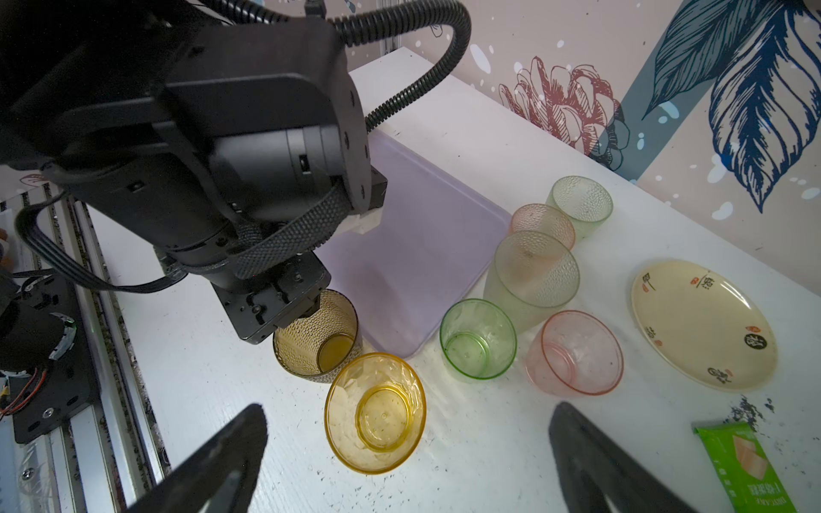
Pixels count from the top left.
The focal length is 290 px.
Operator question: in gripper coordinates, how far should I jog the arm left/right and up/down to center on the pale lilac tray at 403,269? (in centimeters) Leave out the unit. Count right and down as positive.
(-0.5, 11.4)
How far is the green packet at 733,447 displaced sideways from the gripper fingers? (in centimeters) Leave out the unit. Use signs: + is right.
31.9
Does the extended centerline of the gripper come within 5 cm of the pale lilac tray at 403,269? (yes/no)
no
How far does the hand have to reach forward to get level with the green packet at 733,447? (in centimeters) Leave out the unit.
10.5
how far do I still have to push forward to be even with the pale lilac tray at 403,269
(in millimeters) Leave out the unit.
285
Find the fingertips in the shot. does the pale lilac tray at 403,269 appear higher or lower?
higher
